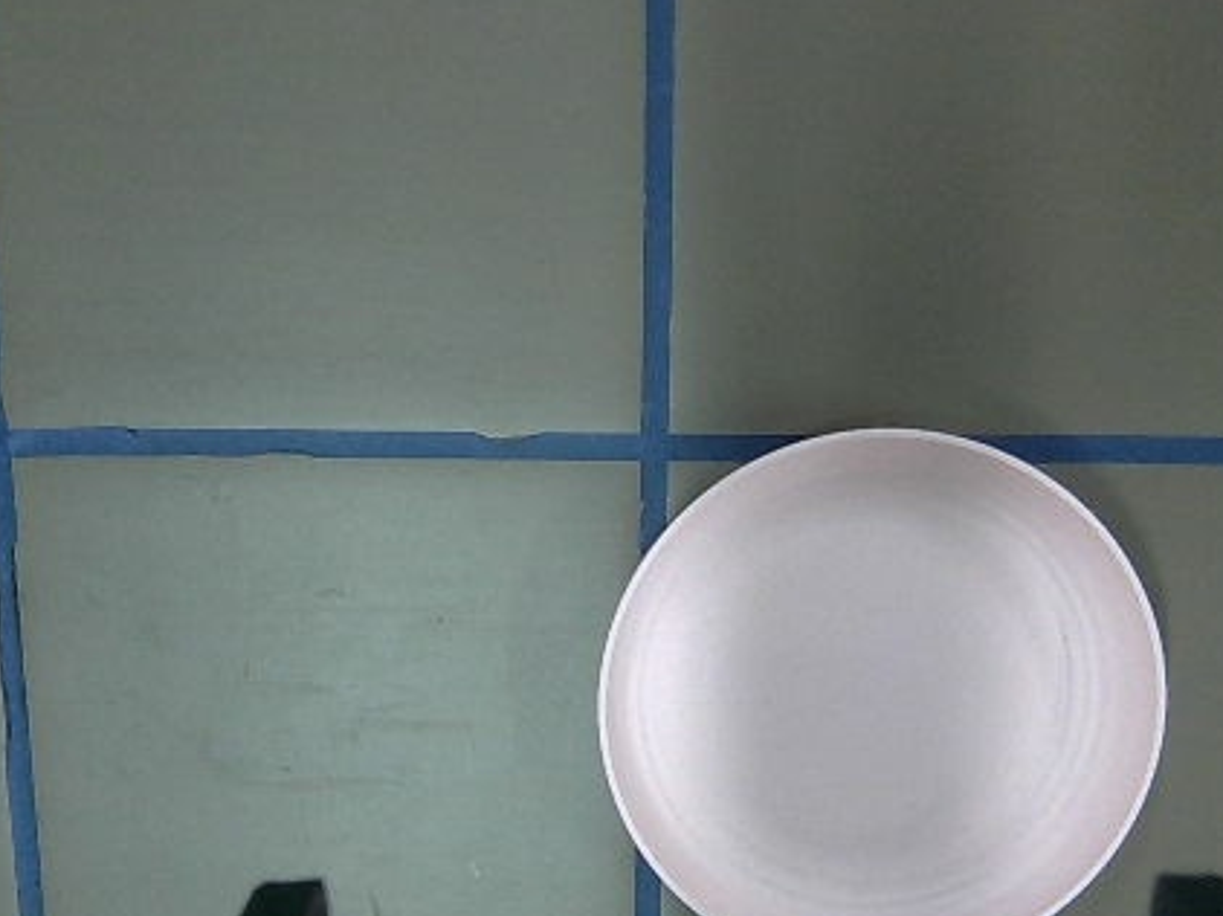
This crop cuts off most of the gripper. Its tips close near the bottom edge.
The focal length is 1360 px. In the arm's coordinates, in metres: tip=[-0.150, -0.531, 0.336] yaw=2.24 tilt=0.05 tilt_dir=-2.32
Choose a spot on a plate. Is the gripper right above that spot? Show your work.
Plate: at (885, 700)
Where the gripper would land: (698, 548)
Offset right in the picture ≈ 0.067 m
Offset up in the picture ≈ -0.060 m
Picture right, in the arm's axes = (cos(yaw), sin(yaw)) = (cos(2.24), sin(2.24)) = (-0.620, 0.784)
Picture up, in the arm's axes = (-sin(yaw), cos(yaw)) = (-0.784, -0.620)
Move = offset right × picture right + offset up × picture up = 0.067 × (-0.620, 0.784) + (-0.060) × (-0.784, -0.620) = (0.005, 0.090) m
Goal = tip + move = (-0.150, -0.531) + (0.005, 0.090) = (-0.145, -0.441) m
Length of the move = √(0.005² + 0.090²) = 0.090 m
Lined up (within 0.02 m)? 0.090 ≥ 0.02, so no
